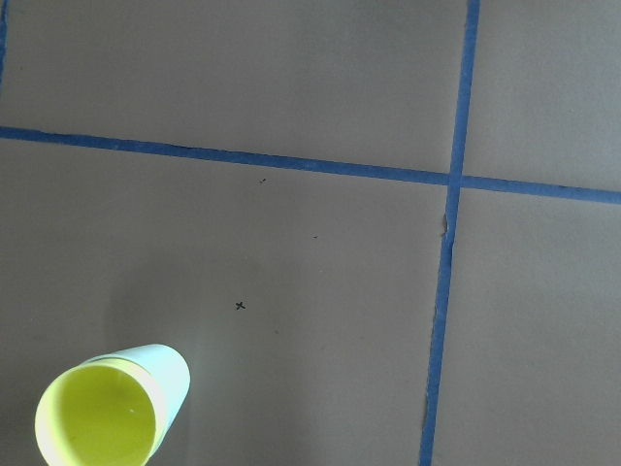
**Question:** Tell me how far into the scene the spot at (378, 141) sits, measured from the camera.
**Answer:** Close to 37.3 cm.

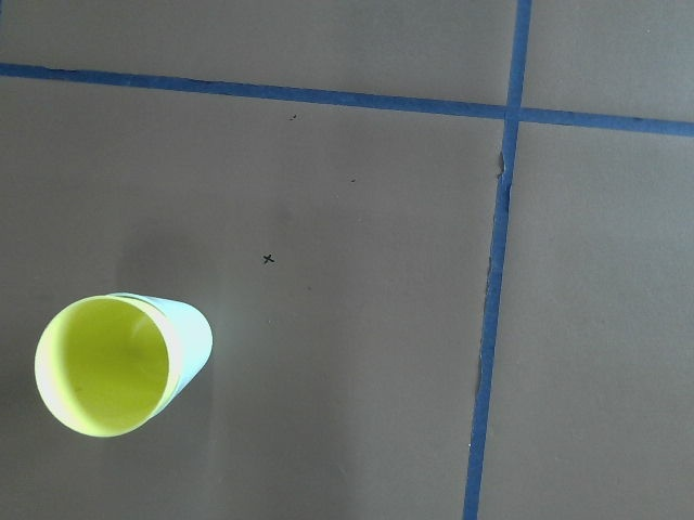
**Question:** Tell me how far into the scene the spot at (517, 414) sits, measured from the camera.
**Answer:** Close to 35.5 cm.

